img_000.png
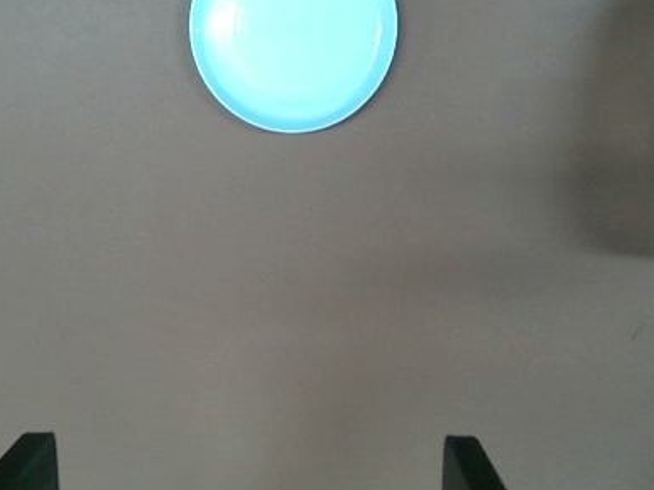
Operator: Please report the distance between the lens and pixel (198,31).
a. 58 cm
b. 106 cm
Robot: a
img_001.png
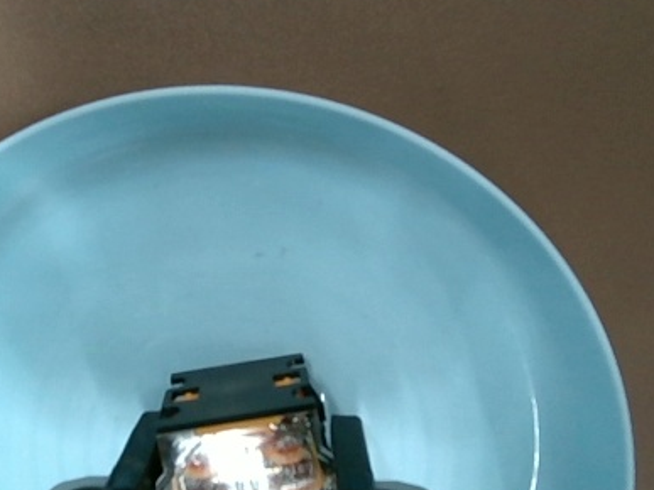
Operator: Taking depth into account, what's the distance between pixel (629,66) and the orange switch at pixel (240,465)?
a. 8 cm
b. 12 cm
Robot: b
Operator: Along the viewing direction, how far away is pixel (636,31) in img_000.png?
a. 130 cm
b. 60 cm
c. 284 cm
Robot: b
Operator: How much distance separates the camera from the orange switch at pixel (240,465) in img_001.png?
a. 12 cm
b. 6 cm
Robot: a
